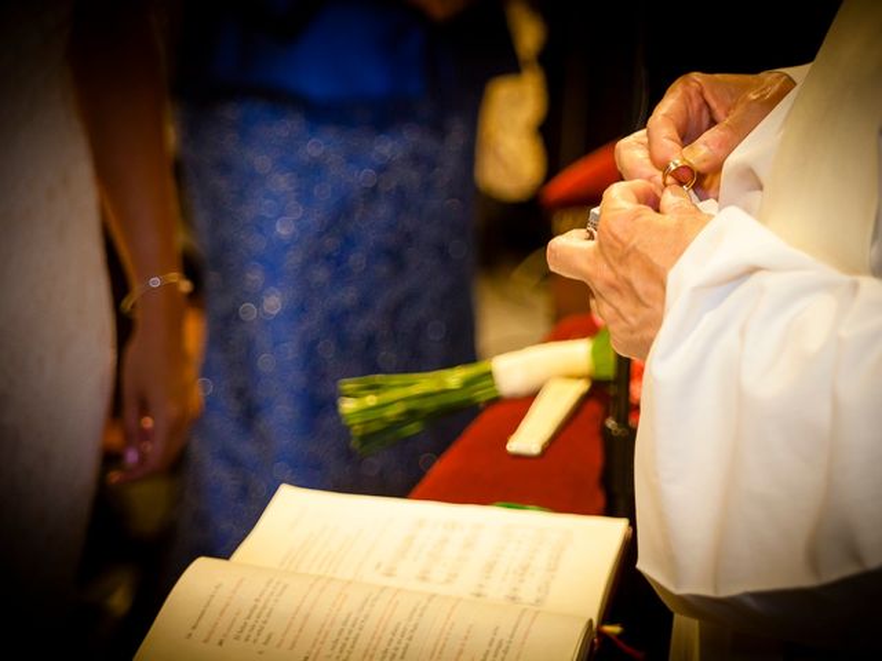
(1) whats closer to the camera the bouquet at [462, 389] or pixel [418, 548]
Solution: Pixel [418, 548] is nearer.
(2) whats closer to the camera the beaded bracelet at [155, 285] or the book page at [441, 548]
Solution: The book page is nearer.
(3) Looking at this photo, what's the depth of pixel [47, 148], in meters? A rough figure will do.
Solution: 0.86 meters from the camera.
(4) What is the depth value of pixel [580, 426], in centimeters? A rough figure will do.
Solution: Somewhere near 102 centimeters.
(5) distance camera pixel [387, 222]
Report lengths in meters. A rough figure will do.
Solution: Pixel [387, 222] sits about 1.31 meters away.
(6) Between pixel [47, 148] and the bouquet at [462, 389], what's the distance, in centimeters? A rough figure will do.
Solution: I'd say 38 centimeters.
